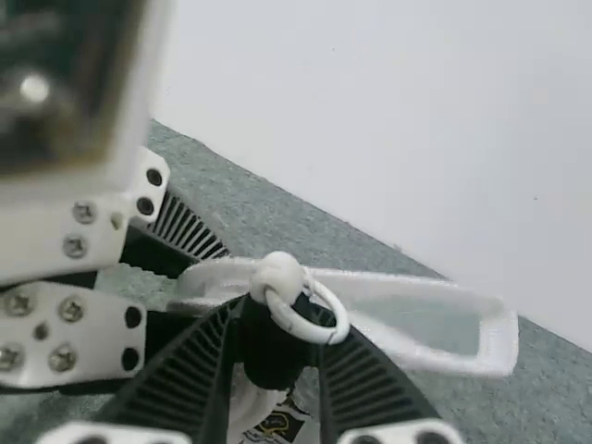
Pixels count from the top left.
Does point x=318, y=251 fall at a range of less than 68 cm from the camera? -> Yes.
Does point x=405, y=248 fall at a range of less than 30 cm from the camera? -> No.
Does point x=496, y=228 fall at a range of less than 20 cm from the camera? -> No.
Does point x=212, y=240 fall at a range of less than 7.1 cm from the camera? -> No.
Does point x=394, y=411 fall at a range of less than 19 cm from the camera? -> Yes.
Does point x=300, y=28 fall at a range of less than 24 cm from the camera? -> No.
